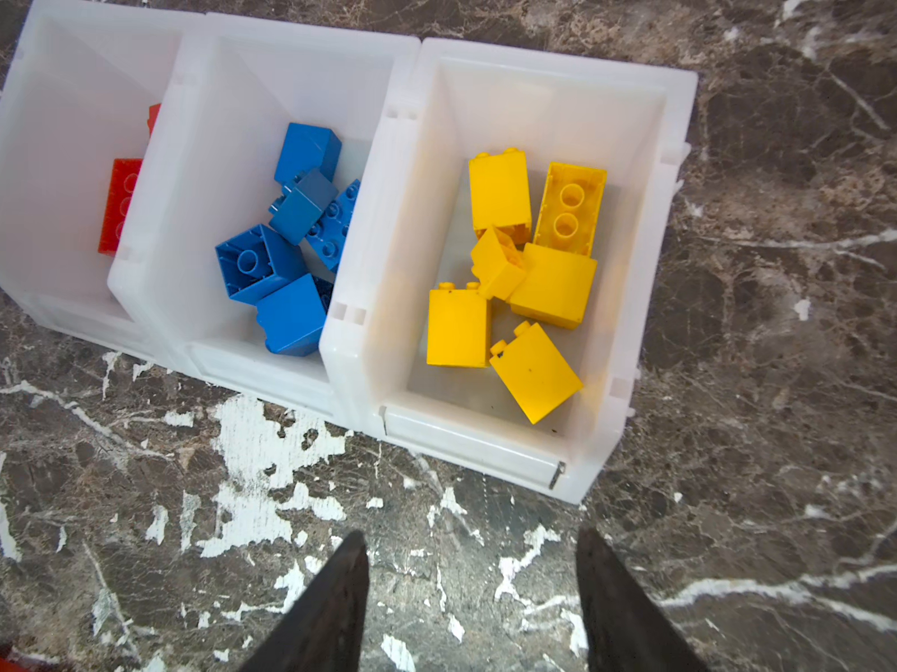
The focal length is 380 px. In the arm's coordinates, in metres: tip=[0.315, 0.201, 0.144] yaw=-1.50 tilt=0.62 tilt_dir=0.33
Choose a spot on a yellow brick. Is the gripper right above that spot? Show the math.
Yellow brick: pixel (541, 381)
Going straight down, the gripper lands at: (501, 471)
Offset right in the image ≈ 0.021 m
Offset up in the image ≈ 0.042 m
Image right, in the arm's axes = (cos(yaw), sin(yaw)) = (cos(-1.50), sin(-1.50)) = (0.071, -0.997)
Image up, in the arm's axes = (-sin(yaw), cos(yaw)) = (0.997, 0.071)
Move = offset right * image right + offset up * image up = 0.021 * (0.071, -0.997) + 0.042 * (0.997, 0.071) = (0.043, -0.018) m
New position = tip + move = (0.315, 0.201) + (0.043, -0.018) = (0.358, 0.183) m
Distance to move = sqrt(0.043^2 + (-0.018)^2) = 0.047 m
Lined up (within 0.02 m)? 0.047 >= 0.02, so no
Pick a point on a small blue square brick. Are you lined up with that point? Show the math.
Small blue square brick: pixel (261, 262)
Going straight down, the gripper lands at: (501, 471)
Offset right in the image ≈ -0.136 m
Offset up in the image ≈ 0.107 m
Image right, in the arm's axes = (cos(yaw), sin(yaw)) = (cos(-1.50), sin(-1.50)) = (0.071, -0.997)
Image up, in the arm's axes = (-sin(yaw), cos(yaw)) = (0.997, 0.071)
Move = offset right * image right + offset up * image up = -0.136 * (0.071, -0.997) + 0.107 * (0.997, 0.071) = (0.097, 0.143) m
New position = tip + move = (0.315, 0.201) + (0.097, 0.143) = (0.412, 0.344) m
Distance to move = sqrt(0.097^2 + 0.143^2) = 0.173 m
Lined up (within 0.02 m)? 0.173 >= 0.02, so no
